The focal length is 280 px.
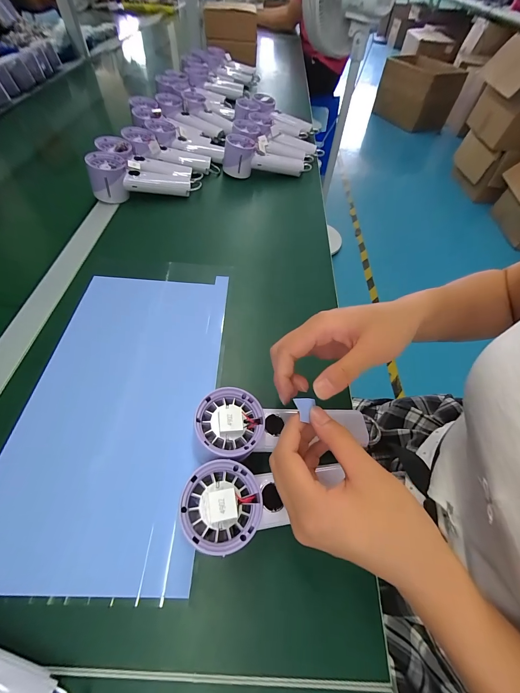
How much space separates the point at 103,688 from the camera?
196mm

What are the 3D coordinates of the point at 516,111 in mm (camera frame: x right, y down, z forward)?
(1470, -1342, 1599)

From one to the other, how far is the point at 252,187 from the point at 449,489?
2.033 feet

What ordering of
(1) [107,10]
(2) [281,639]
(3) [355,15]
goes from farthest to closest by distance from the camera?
(1) [107,10] > (3) [355,15] > (2) [281,639]

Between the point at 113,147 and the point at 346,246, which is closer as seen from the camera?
the point at 113,147

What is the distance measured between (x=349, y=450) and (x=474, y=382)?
13.2 centimetres

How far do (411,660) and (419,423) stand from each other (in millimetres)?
248

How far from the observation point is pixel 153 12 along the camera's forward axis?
172.1 centimetres

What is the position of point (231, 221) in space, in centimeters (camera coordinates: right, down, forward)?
(-5.9, -26.1, 58.2)

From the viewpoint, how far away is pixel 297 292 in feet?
1.876

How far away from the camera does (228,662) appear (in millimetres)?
209

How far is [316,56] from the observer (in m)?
1.665

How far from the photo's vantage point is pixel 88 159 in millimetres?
482

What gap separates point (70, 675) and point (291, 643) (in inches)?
6.37

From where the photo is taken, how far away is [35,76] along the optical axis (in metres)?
0.830

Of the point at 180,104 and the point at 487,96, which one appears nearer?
the point at 180,104

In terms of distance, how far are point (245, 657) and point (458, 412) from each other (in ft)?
1.192

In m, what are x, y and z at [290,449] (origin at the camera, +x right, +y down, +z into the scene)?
(0.021, 0.071, 0.192)

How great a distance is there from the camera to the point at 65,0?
0.926m

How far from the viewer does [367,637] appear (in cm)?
23.6

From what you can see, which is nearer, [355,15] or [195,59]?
[195,59]

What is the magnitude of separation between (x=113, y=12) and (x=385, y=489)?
8.633 feet

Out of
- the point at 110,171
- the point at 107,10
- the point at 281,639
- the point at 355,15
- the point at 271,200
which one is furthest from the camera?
the point at 107,10
